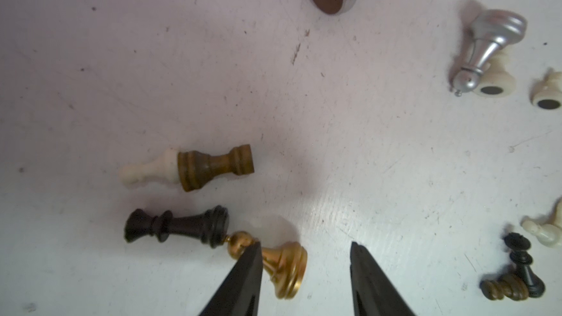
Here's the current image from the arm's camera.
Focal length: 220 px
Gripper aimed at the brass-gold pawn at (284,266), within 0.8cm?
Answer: No
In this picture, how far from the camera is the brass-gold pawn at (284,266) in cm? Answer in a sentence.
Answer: I'd say 10.9cm.
